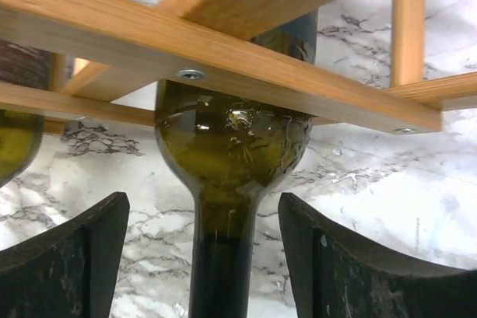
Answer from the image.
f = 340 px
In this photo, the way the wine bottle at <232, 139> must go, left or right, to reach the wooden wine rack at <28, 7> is left.
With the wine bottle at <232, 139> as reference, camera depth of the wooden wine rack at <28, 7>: closer.
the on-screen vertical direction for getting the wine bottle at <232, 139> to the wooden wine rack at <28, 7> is up
